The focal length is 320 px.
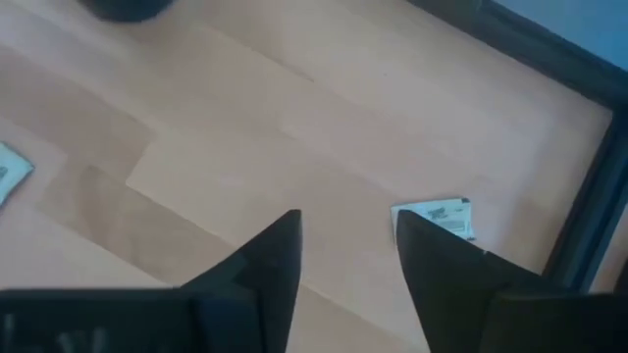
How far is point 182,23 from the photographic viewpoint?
255 millimetres

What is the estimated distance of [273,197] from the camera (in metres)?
0.245

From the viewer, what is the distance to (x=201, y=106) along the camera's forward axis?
24.9 centimetres

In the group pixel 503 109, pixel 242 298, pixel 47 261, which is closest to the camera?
pixel 242 298

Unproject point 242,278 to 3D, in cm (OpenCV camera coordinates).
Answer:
(-1.4, 2.0, 6.2)

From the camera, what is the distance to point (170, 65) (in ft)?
0.824

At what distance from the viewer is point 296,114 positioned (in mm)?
253

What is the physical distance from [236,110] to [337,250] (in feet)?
0.439

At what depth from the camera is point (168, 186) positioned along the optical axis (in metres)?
0.242

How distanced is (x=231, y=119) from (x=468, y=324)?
8.72 inches

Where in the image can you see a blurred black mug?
[129,9]

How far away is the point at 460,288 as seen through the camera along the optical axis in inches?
2.63

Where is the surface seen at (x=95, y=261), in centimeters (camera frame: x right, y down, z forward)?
(-16.1, 6.3, 23.3)

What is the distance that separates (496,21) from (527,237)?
0.575 feet

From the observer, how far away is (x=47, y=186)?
0.776 feet

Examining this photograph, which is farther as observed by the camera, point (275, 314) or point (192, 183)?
point (192, 183)

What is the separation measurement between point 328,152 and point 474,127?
122 mm
